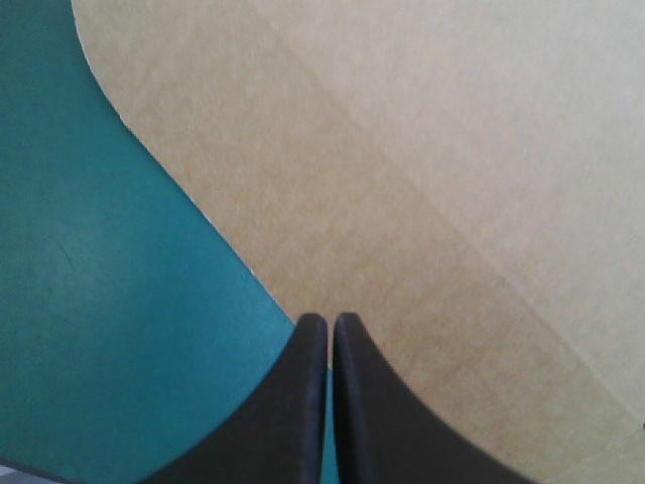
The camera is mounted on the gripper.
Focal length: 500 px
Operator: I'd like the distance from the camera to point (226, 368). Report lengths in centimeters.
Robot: I'd estimate 26.6 centimeters.
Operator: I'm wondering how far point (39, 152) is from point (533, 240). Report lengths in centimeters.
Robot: Close to 28.2 centimeters.
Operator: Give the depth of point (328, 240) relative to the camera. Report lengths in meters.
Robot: Close to 0.269 meters.
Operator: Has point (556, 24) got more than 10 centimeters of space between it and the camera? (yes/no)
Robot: yes
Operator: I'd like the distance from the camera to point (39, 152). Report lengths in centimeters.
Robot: Roughly 29.5 centimeters from the viewpoint.
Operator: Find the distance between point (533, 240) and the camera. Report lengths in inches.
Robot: The depth is 10.1 inches.
